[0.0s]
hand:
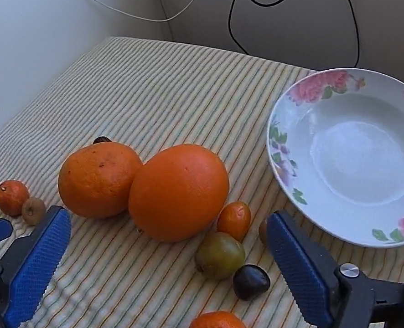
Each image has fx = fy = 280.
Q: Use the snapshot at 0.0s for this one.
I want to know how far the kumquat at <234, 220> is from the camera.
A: 19.2 centimetres
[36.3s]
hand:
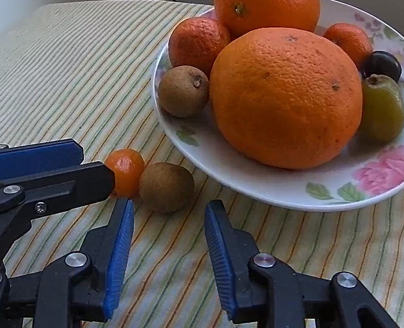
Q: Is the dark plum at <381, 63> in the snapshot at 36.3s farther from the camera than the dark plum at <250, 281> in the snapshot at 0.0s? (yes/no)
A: no
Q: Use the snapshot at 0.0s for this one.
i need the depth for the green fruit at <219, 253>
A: 17.2 centimetres
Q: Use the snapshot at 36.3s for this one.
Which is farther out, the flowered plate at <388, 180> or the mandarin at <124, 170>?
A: the mandarin
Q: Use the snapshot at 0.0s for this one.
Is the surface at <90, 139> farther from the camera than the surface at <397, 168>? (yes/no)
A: yes
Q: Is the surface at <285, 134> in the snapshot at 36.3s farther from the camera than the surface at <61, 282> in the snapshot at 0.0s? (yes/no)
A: no
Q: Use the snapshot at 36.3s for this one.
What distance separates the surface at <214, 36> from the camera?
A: 13.4 centimetres
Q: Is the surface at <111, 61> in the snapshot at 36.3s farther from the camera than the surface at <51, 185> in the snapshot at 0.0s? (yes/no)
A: no
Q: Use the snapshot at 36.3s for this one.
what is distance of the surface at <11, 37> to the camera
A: 31.8 centimetres
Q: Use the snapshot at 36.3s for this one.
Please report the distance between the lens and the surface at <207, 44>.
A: 13.3 centimetres
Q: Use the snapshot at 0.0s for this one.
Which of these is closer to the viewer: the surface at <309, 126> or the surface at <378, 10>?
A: the surface at <309, 126>
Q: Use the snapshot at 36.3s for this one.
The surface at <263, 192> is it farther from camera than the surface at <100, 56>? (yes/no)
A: no
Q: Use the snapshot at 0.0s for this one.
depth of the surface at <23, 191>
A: 24.7 centimetres
